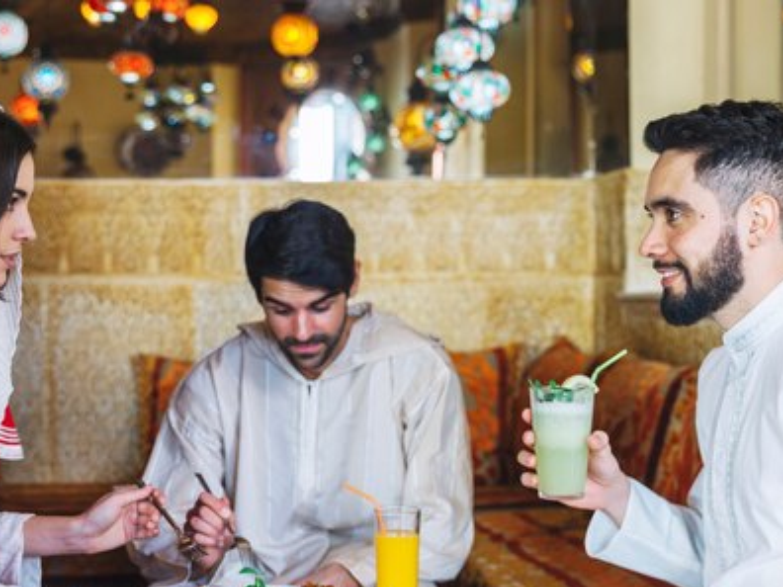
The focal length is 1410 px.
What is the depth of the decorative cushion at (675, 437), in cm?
396.9
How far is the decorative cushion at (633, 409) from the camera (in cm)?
441.4
